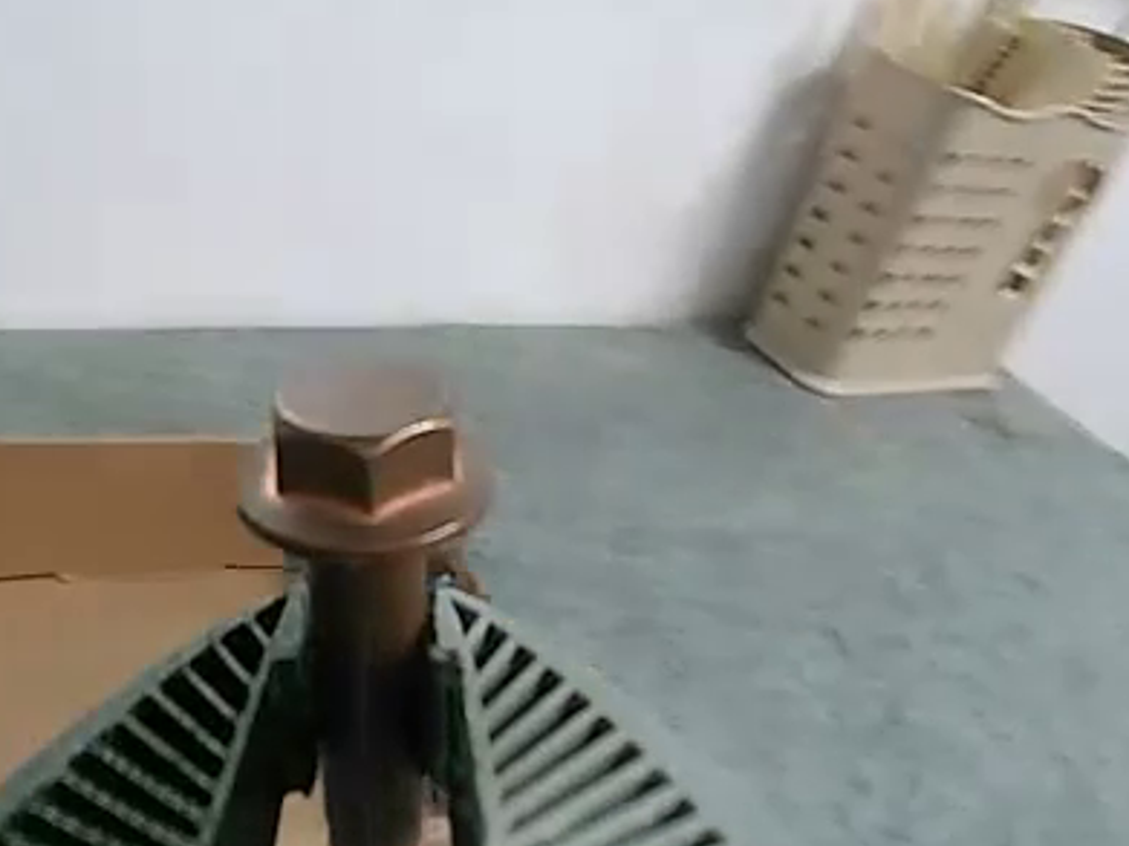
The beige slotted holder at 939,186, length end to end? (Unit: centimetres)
21.9

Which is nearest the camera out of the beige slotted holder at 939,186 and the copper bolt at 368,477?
copper bolt

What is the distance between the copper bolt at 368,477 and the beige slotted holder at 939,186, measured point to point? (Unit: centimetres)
60.7

